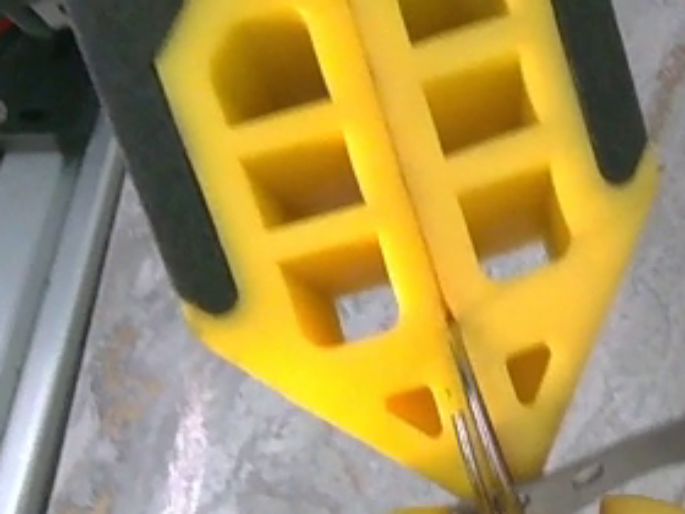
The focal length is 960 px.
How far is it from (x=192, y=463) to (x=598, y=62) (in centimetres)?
23.0

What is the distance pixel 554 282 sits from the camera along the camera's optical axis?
97 millimetres

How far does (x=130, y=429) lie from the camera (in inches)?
12.14

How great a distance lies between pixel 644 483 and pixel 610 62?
205 mm

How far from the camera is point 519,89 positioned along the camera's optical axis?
0.10 meters

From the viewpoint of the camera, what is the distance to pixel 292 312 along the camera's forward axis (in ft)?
0.32

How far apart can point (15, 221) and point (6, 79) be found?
58 mm

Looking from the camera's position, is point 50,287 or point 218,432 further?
point 50,287

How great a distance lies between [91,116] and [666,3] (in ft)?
0.73

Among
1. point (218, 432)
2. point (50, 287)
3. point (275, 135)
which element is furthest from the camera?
point (50, 287)

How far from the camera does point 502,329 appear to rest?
9.8cm

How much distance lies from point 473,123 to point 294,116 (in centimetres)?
1.9

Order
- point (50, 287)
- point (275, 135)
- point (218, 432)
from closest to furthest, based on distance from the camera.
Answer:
1. point (275, 135)
2. point (218, 432)
3. point (50, 287)

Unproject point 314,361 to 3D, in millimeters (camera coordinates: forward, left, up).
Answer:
(99, 2, -10)

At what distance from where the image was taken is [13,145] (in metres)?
0.37

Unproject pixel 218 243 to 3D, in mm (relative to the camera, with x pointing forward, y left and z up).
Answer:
(98, 12, 1)

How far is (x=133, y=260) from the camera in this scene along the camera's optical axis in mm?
339

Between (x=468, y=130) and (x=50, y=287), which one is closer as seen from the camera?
(x=468, y=130)

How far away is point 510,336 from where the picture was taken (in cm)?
9.8

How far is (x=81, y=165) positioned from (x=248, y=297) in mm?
284

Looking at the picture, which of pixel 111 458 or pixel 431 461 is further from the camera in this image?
pixel 111 458

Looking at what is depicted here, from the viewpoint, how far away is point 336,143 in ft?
0.32

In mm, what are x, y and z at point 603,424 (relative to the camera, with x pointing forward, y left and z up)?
(282, -78, -50)
